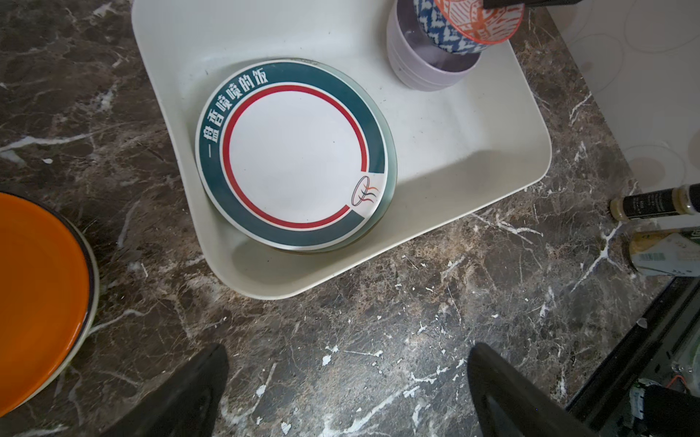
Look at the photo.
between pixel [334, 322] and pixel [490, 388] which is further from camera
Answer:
Pixel [334, 322].
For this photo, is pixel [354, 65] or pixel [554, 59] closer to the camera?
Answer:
Pixel [354, 65].
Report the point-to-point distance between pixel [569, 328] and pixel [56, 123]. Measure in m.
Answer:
0.620 meters.
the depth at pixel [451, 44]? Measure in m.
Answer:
0.244 meters.
